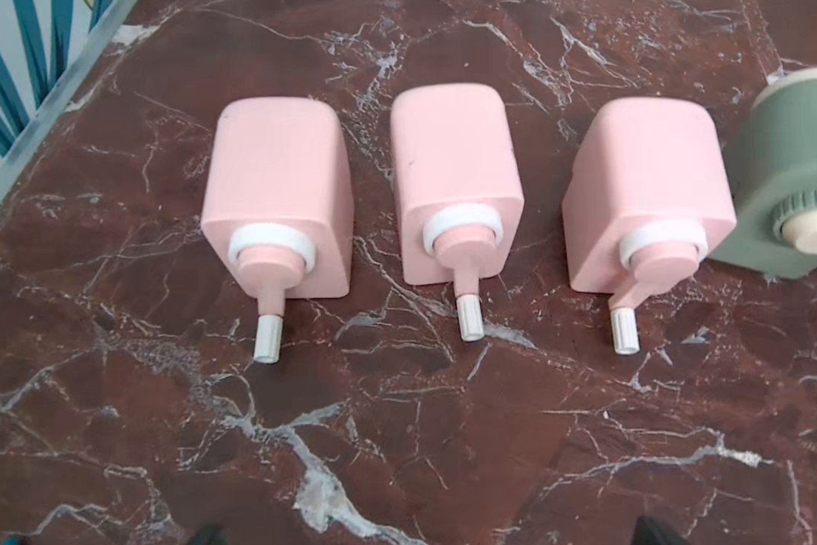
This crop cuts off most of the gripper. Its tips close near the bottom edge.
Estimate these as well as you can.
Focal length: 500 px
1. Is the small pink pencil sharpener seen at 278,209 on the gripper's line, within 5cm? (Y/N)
N.
